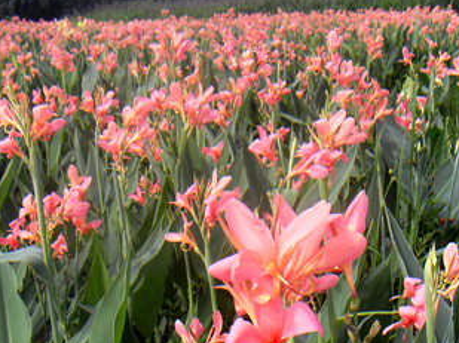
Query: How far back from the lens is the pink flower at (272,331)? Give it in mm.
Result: 606
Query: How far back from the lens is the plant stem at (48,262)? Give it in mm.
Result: 1044
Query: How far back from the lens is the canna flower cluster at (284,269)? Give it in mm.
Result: 611
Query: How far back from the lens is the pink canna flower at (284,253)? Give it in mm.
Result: 604
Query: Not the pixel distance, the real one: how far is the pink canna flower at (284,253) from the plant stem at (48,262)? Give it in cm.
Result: 57
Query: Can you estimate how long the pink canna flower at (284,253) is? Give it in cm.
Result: 14
